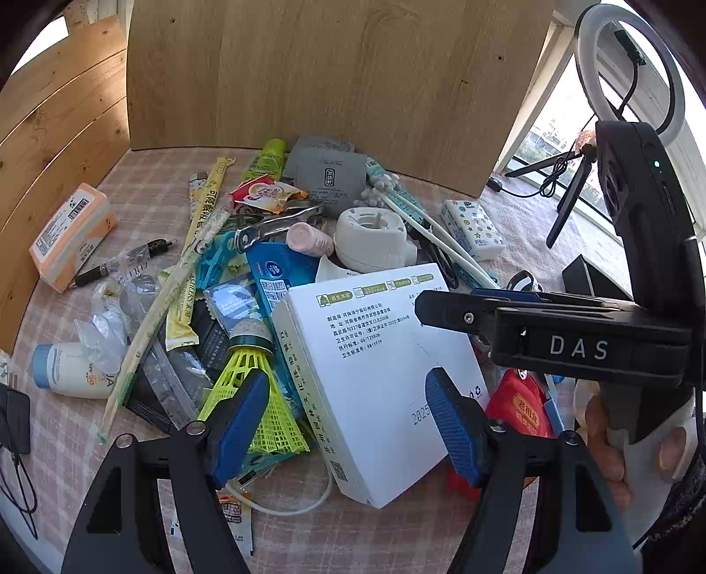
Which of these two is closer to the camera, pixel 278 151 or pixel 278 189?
pixel 278 189

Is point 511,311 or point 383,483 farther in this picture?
point 383,483

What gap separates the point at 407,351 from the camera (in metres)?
0.15

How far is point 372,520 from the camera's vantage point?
14.8 cm

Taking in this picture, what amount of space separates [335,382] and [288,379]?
1.62 inches

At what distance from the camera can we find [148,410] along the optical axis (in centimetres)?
13.7

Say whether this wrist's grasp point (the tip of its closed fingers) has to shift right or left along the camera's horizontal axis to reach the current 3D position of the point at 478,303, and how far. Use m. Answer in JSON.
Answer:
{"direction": "right", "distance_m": 0.057}

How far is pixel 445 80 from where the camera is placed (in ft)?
0.73

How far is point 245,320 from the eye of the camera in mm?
162

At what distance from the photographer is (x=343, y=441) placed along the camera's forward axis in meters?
0.12

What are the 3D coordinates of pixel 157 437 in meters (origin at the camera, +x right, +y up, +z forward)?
(-0.143, -0.102, 0.145)

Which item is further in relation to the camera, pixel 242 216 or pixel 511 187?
pixel 511 187

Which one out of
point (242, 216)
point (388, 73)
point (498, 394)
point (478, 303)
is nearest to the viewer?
point (478, 303)

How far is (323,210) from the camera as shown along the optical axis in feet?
0.84

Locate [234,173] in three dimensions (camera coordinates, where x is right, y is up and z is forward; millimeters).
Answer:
(-136, 151, 280)

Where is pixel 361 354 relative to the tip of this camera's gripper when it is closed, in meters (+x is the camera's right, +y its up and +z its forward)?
(0.007, 0.007, 0.003)

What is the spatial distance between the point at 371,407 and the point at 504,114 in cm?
35.9

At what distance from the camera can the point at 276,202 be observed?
8.64 inches

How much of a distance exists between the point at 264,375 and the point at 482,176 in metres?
0.36

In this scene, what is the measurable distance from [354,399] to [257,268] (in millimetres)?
112

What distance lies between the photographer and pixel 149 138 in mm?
273

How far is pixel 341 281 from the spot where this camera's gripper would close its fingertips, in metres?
0.05

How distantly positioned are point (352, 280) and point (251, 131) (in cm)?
28.3

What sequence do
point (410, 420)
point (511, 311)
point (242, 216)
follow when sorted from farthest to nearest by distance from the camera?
point (242, 216) > point (410, 420) > point (511, 311)

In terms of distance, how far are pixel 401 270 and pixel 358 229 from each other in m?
0.05

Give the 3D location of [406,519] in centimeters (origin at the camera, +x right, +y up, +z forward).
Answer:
(4.3, -16.4, 15.0)

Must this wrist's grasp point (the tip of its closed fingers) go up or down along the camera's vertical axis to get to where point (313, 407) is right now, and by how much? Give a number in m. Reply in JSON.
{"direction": "down", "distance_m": 0.019}
